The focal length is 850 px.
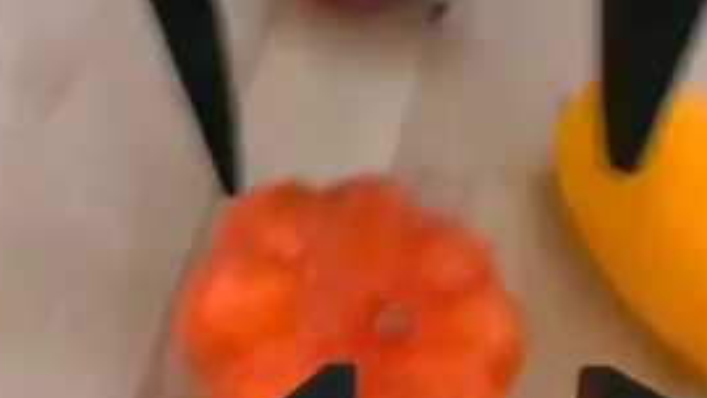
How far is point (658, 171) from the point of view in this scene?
227 mm

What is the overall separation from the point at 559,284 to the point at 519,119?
0.193 ft

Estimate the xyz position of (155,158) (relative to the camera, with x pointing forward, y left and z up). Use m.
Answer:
(0.237, 0.054, 0.011)

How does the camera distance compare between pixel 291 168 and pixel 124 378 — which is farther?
pixel 291 168

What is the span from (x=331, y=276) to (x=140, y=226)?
0.077 metres

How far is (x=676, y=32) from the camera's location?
0.152m

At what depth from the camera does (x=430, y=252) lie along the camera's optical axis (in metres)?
0.177

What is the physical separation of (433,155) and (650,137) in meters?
0.108

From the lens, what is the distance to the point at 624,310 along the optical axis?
253mm

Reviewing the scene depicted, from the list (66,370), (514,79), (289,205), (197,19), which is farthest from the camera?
(514,79)

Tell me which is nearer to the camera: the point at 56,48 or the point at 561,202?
the point at 56,48

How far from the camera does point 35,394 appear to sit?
0.198m

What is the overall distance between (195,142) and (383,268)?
0.091 m

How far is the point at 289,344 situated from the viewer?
162 mm

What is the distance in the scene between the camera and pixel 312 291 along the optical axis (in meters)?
0.166

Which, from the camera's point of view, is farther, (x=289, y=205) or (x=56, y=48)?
(x=56, y=48)

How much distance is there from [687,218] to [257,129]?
12.2 cm

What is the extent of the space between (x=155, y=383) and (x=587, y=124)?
0.140 metres

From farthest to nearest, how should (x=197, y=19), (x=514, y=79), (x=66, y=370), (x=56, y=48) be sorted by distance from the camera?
1. (x=514, y=79)
2. (x=56, y=48)
3. (x=66, y=370)
4. (x=197, y=19)

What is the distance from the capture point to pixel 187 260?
0.736 ft

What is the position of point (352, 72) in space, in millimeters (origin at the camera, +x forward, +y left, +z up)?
(270, 0, 39)

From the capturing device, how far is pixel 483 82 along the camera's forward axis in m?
0.282

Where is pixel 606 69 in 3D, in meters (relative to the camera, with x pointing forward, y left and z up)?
(0.169, -0.050, 0.026)
